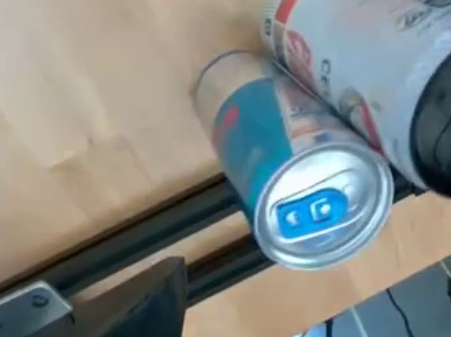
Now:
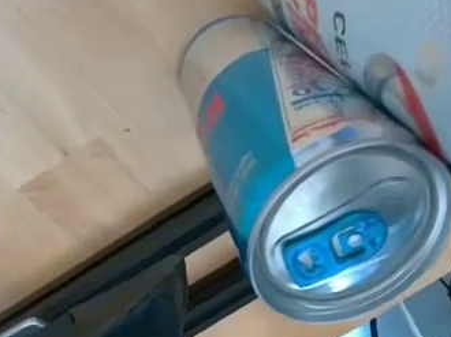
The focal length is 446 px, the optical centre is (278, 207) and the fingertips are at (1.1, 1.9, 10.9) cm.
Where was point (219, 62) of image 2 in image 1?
[232, 84]
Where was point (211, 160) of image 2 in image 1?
[221, 156]
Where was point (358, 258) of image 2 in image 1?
[327, 223]
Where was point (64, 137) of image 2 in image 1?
[94, 129]
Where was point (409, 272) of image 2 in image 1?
[359, 240]
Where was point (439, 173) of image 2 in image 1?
[383, 170]
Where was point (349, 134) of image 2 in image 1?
[325, 136]
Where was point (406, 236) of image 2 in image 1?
[359, 212]
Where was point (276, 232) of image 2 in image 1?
[273, 197]
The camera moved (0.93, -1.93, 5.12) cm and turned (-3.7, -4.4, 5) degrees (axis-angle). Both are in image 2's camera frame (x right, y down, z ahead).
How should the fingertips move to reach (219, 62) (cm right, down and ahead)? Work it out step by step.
Match in image 1: (232, 84)
Lens distortion: small
Corrected for the turn = (232, 84) rotated by (3.7, 4.4, -5) degrees = (254, 56)
Disparity in x = 254 - 219 = 35 px
Pixels from centre = 254 - 278 = -24 px
Depth = (focal length × move right - pixels from centre × move ahead) / disparity = (446 × 0.93 - (-24) × 5.12) / 35 = (414.78 - (-122.88)) / 35 = 537.66 / 35 = 15.4 cm
Right of the camera = (x - centre x) × depth / focal length = (219 - 278) × 15.4 / 446 = -2.0 cm
Down from the camera = (y - centre y) × depth / focal length = (62 - 207) × 15.4 / 446 = -5.0 cm
From the fingertips = (right, down, depth) - fingertips = (-2.0, -5.0, 15.4) - (1.1, 1.9, 10.9) = (-3.1, -6.9, 4.5) cm
Would the fingertips close on that exact spot? no
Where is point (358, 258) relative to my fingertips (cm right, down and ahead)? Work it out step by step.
Match in image 1: (327, 223)
Lens distortion: small
Corrected for the turn = (327, 223) rotated by (3.7, 4.4, -5) degrees = (362, 188)
Disparity in y = 188 - 258 = -70 px
Pixels from centre = 188 - 207 = -19 px
Depth = (focal length × move down - pixels from centre × move ahead) / disparity = (446 × (-1.93) - (-19) × 5.12) / (-70) = (-860.78 - (-97.28)) / (-70) = -763.5 / (-70) = 10.9 cm
Right of the camera = (x - centre x) × depth / focal length = (358 - 278) × 10.9 / 446 = 2.0 cm
Down from the camera = (y - centre y) × depth / focal length = (258 - 207) × 10.9 / 446 = 1.2 cm
From the fingertips = (right, down, depth) - fingertips = (2.0, 1.2, 10.9) - (1.1, 1.9, 10.9) = (0.9, -0.7, 0.0) cm
Would the fingertips close on that exact spot? yes
